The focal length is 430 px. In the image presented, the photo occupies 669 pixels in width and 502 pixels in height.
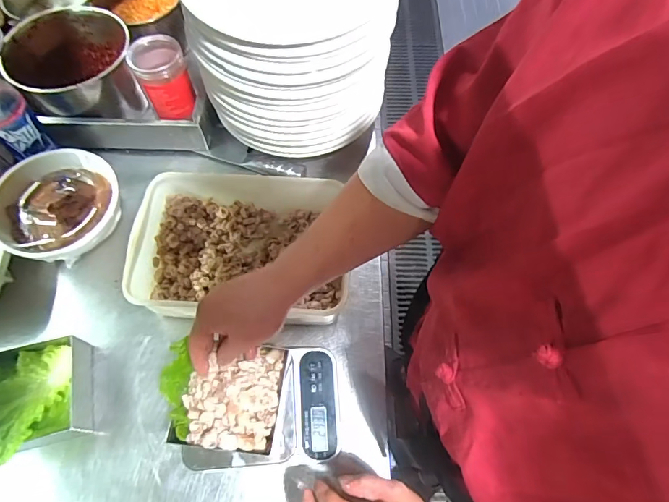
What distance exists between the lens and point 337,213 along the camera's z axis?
0.414m

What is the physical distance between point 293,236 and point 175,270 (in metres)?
0.184

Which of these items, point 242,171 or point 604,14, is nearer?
point 604,14

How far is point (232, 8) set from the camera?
0.697 meters

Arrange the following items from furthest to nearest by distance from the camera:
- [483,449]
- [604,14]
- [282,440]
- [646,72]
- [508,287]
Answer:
1. [282,440]
2. [483,449]
3. [508,287]
4. [604,14]
5. [646,72]

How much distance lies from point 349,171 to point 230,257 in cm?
26.6

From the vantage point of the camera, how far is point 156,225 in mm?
656

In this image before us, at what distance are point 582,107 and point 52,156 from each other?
2.300 ft

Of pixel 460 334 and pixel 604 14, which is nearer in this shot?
pixel 604 14

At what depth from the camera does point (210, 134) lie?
2.510ft

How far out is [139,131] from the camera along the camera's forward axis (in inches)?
30.05

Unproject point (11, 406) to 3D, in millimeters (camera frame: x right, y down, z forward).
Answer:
(-402, 194, 536)

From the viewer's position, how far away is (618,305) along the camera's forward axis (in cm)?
22.6

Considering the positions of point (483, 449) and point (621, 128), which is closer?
point (621, 128)

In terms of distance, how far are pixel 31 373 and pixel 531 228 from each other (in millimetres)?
632

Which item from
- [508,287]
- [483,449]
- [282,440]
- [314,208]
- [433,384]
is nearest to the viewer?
[508,287]

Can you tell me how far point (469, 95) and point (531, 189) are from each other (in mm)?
103

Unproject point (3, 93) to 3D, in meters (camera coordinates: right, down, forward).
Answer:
(-0.468, -0.223, 0.611)

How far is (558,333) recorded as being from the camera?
0.262 meters

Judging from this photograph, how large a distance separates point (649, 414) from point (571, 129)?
0.153m

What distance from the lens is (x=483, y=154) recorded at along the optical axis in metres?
0.325

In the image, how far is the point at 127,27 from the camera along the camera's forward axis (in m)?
0.743

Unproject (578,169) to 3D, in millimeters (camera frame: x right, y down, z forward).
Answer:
(136, -45, 242)
